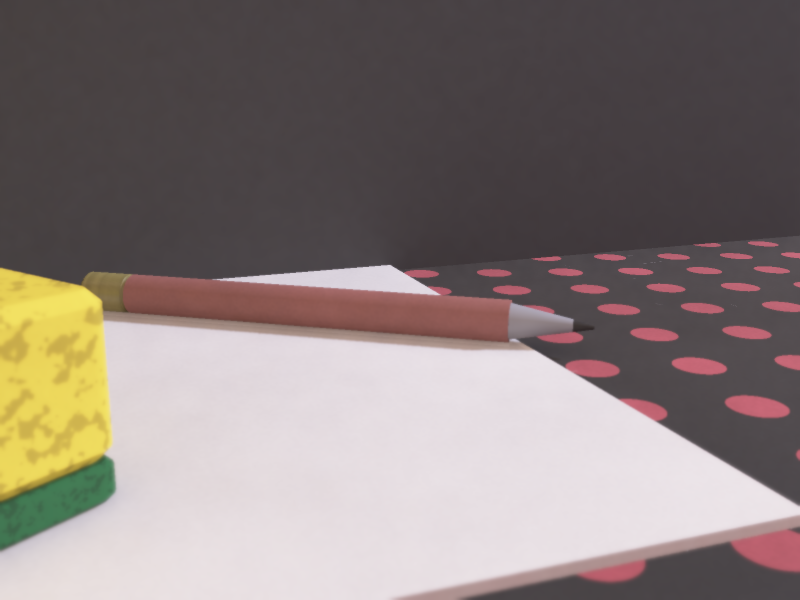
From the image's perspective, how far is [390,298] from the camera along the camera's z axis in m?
0.193

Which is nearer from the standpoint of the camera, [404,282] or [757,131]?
[404,282]

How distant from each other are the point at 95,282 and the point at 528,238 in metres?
0.152

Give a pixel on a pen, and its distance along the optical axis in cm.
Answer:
(326,307), 19.5 cm

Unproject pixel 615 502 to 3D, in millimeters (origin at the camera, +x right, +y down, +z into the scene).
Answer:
(31, 29, 117)

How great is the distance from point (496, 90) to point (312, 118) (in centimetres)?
6.6

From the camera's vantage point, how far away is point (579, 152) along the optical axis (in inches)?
11.68

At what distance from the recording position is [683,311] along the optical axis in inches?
8.99

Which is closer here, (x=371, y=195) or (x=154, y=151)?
(x=154, y=151)

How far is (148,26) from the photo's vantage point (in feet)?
0.744

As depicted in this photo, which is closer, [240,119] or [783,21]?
[240,119]

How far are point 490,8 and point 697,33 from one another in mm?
90

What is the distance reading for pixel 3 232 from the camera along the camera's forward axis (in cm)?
22.3

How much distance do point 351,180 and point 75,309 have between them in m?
0.164

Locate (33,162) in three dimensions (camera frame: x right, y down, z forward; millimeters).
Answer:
(-99, -37, 222)

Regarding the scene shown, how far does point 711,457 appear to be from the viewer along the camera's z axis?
0.132 meters

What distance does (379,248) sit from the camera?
27.2cm

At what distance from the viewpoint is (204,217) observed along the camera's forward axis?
245mm
